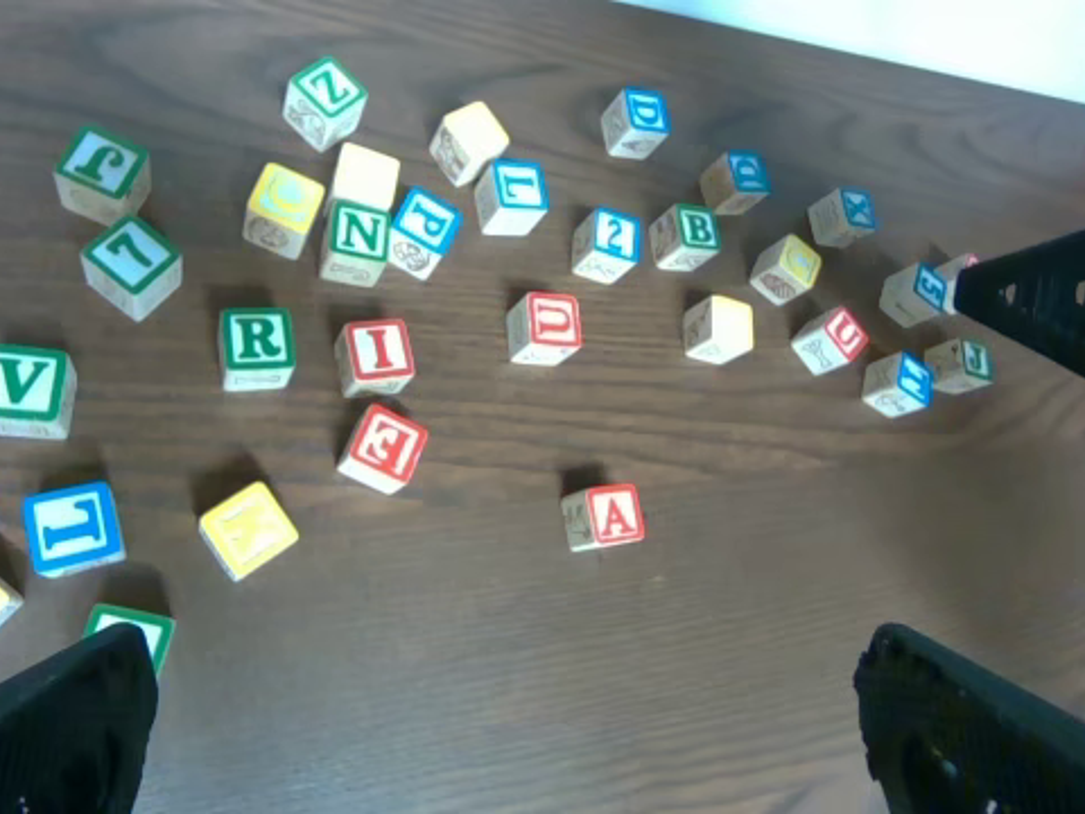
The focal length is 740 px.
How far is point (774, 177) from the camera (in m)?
0.54
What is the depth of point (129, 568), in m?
0.31
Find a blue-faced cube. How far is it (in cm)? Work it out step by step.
Pixel: (71, 516)
Edges: (63, 488), (81, 568)
Size in pixels = √((81 - 63)² + (568 - 488)²) = 82 px
Real size ≈ 3.2 cm
Distance from the camera = focal length · real size / size in pixels = 740 · 3.2 / 82 = 28.9 cm
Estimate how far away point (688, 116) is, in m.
0.53
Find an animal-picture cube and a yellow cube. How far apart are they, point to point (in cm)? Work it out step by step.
Animal-picture cube: pixel (100, 172), depth ≈ 32.4 cm
Yellow cube: pixel (247, 530), depth ≈ 30.7 cm
Difference across the image ≈ 17.2 cm
Depth difference = 32.4 - 30.7 = 1.7 cm
Straight-line distance = √(difference across the image² + depth difference²) = √(17.2² + 1.7²) = 17.3 cm
